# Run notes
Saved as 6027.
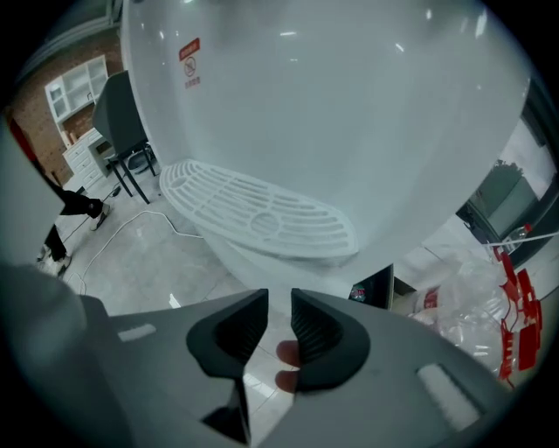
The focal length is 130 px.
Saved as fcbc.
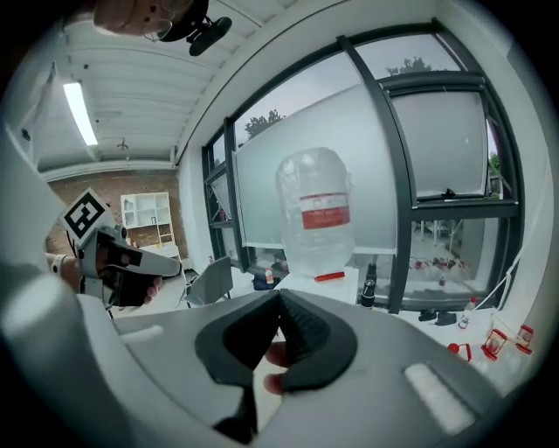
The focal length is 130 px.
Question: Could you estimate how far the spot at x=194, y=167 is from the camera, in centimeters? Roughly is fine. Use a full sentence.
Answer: In this image, the depth of the spot at x=194, y=167 is roughly 205 centimetres.

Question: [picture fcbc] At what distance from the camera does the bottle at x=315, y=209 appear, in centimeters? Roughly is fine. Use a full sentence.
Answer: The photo places the bottle at x=315, y=209 at a depth of 37 centimetres.

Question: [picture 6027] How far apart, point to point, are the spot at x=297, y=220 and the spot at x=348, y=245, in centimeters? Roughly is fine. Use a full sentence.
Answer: The direct distance between the spot at x=297, y=220 and the spot at x=348, y=245 works out to 4 centimetres.

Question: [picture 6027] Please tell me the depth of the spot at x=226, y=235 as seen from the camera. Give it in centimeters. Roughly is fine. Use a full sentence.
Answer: From the lens, the spot at x=226, y=235 is about 8 centimetres away.

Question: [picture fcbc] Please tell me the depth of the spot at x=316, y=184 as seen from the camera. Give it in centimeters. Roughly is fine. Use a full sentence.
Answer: The distance from the camera to the spot at x=316, y=184 is 37 centimetres.

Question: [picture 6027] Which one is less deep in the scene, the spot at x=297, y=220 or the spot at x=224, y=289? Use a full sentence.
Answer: Between the spot at x=297, y=220 and the spot at x=224, y=289, the one closer to the camera is the spot at x=297, y=220.

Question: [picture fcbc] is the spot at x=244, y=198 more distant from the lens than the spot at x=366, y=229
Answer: yes

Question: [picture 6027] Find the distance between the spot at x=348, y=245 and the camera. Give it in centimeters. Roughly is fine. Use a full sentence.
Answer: Relative to the camera, the spot at x=348, y=245 sits at a depth of 8 centimetres.

